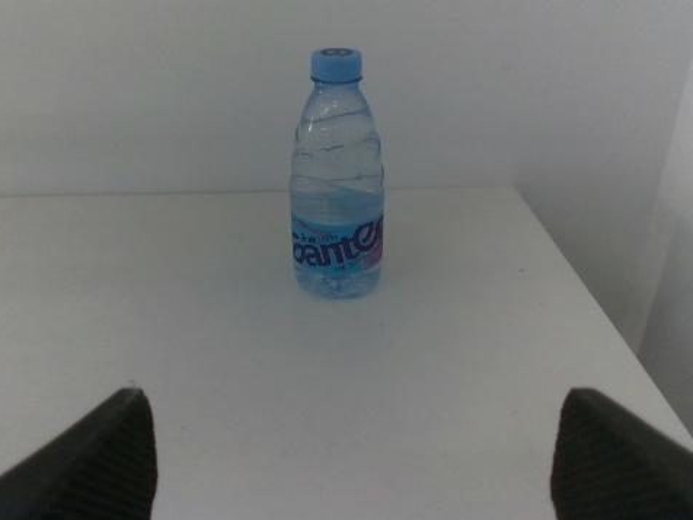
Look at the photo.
[request] How deep is the bottle relative to the fingertips, in the gripper's pointing direction?
a. 16 cm
b. 31 cm
c. 22 cm
d. 43 cm
[reply] b. 31 cm
[request] Does the extended centerline of the gripper come within 1 cm of the bottle?
a. No
b. Yes
[reply] a. No
